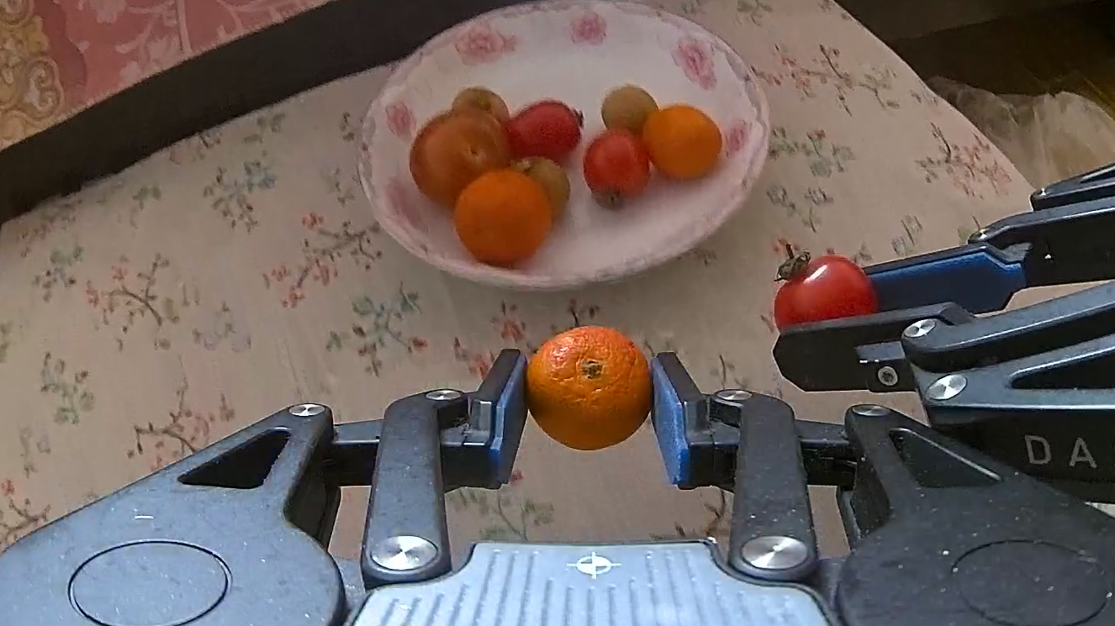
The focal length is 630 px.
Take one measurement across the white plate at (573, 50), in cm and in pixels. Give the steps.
Actual size ≈ 17.5 cm
Opposite edges: (362, 182), (766, 103)
Size in the image = sqrt((766 - 362)^2 + (182 - 103)^2) = 412 px
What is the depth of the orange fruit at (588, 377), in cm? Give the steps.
Actual size ≈ 2.9 cm
Opposite edges: (588, 325), (588, 449)
Size in the image = 449 - 325 = 124 px
Distance = focal length * actual size / size in the image = 630 * 2.9 / 124 = 14.7 cm
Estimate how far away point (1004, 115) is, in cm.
58.5
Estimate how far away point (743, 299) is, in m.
0.243
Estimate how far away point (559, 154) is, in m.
0.272
